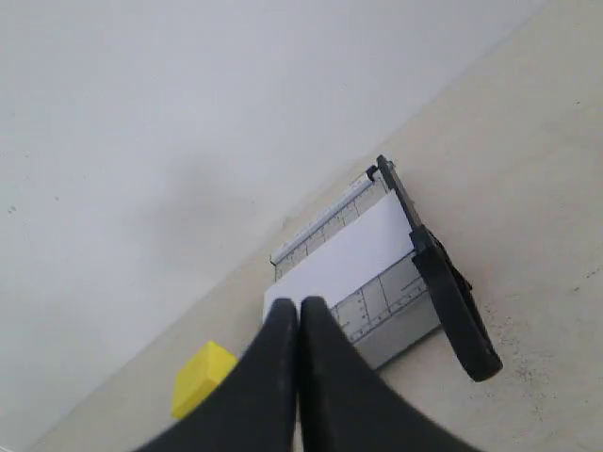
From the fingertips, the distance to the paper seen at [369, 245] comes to 34 centimeters.
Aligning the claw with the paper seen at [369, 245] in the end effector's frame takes 7 centimeters right and 12 centimeters down.
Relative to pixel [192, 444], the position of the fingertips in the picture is higher.
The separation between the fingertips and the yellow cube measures 42 centimeters.
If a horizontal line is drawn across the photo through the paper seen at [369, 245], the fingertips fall below it.
